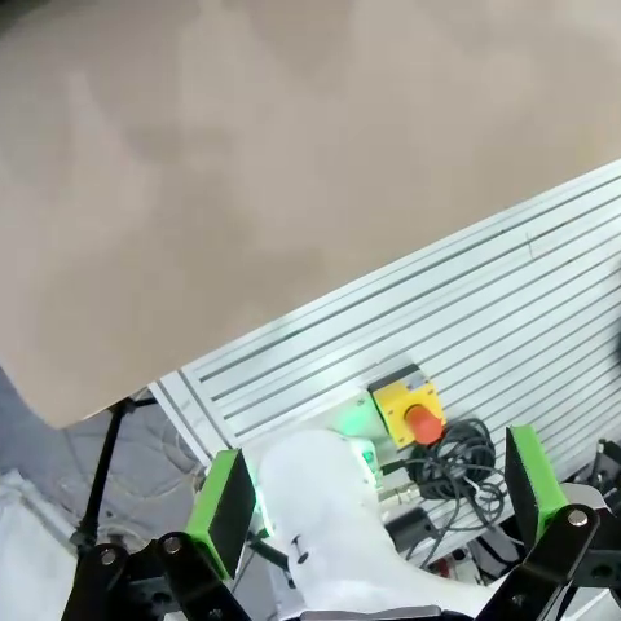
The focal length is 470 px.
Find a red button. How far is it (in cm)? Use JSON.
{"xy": [427, 427], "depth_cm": 55.2}
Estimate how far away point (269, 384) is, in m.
0.572
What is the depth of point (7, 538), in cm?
117.7
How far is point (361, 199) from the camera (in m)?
0.390
